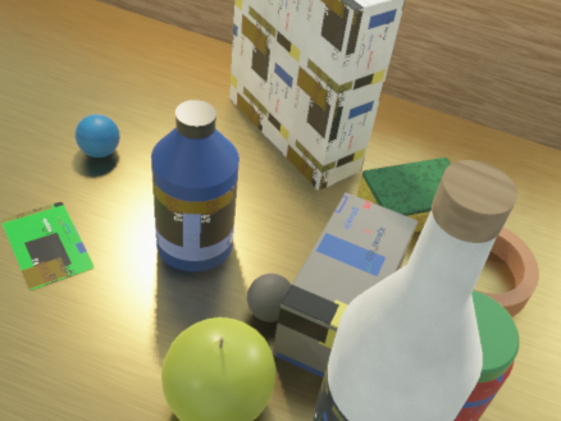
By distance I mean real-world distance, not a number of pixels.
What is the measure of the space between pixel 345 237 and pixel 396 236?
0.043 meters

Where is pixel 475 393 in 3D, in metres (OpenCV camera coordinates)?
(0.128, 0.120, 0.431)

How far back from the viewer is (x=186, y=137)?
1.674 ft

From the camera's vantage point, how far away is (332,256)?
0.524 meters

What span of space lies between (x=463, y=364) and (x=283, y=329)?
216 mm

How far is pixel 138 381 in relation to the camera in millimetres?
517

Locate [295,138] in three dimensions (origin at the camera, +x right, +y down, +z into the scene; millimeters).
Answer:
(15, -72, 674)

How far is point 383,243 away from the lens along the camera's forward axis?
539 millimetres

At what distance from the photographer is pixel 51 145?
0.683 metres

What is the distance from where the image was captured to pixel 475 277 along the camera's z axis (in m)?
0.282

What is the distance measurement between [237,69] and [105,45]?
18.7 cm

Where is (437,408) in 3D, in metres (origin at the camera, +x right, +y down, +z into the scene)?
(0.075, 0.095, 0.317)

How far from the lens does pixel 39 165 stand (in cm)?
66.2

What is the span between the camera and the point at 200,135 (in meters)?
0.505

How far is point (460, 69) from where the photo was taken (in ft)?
3.075

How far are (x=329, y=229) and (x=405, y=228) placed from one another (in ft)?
0.211
